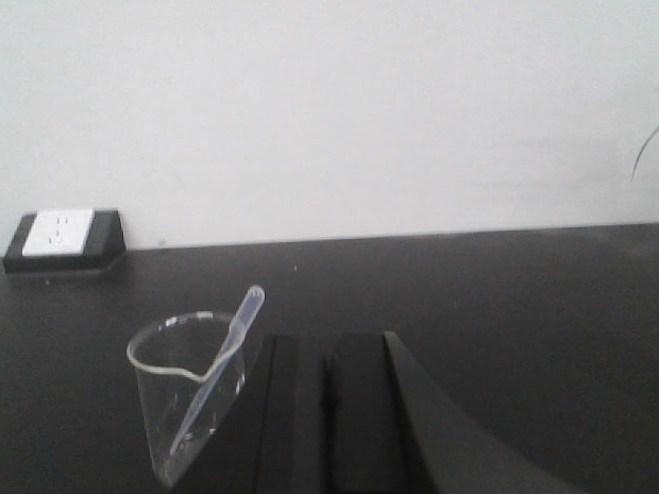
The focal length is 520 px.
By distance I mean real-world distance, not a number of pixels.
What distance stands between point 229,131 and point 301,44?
0.167m

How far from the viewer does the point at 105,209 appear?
2.707ft

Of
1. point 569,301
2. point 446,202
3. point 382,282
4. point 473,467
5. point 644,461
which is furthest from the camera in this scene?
point 446,202

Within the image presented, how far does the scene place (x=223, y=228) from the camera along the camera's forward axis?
84.2 cm

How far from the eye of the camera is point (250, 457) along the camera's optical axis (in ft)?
0.255

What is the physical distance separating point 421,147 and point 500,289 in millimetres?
273

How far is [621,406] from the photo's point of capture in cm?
42.1

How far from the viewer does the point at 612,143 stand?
2.652 ft

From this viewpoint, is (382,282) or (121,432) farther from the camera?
(382,282)

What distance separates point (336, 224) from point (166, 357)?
1.632 feet

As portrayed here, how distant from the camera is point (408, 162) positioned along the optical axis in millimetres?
812

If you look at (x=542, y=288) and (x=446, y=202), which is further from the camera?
(x=446, y=202)

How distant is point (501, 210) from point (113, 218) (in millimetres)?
609

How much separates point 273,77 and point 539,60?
15.34 inches

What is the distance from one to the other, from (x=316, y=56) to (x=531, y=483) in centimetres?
76.0

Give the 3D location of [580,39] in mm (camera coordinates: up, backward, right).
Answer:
(301, -759, 364)

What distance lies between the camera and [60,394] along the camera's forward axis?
47.2cm

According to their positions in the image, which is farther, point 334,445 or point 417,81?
point 417,81

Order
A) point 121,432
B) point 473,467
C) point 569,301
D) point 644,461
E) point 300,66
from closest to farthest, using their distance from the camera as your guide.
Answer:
point 473,467
point 644,461
point 121,432
point 569,301
point 300,66

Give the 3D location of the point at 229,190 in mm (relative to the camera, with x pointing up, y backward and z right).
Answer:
(88, -822, -158)

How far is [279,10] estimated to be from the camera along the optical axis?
739 mm

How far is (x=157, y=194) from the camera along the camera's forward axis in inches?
32.36

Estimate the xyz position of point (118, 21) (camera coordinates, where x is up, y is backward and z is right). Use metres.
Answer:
(0.319, -0.739, -0.298)
